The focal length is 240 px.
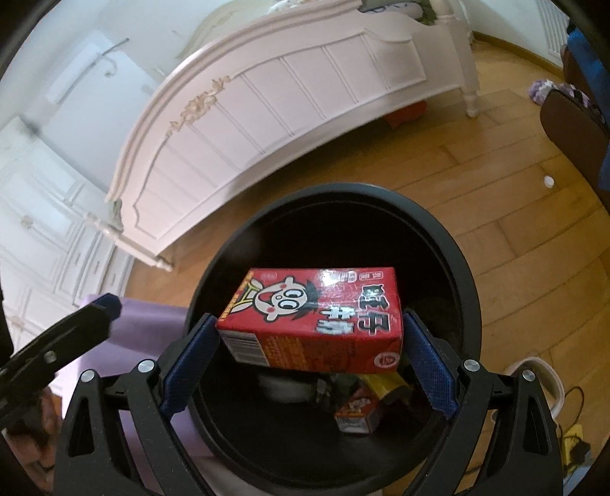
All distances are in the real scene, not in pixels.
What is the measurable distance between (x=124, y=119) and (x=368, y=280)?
3224 mm

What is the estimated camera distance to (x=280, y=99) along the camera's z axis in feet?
2.225

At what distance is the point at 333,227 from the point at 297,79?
65.8 centimetres

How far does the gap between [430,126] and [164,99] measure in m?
1.031

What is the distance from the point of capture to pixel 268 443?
183 mm

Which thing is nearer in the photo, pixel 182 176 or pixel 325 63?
pixel 325 63

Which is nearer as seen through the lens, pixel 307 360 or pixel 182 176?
pixel 307 360

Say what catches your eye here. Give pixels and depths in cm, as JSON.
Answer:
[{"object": "red milk carton", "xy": [317, 324], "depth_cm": 10.1}]

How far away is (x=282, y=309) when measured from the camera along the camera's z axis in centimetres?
11.1

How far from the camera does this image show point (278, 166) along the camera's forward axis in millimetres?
909

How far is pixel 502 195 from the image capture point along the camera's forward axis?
0.512 metres

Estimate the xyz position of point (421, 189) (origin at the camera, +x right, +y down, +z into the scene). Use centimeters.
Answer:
(38.2, -21.5, 69.0)

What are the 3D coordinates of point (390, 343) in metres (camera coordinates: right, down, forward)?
(0.036, 0.037, 0.089)

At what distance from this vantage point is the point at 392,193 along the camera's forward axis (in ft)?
0.586

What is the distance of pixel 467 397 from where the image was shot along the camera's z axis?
0.175ft

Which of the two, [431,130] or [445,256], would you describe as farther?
[431,130]

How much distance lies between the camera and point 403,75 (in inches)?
23.64

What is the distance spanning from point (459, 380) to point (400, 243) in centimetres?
16.0
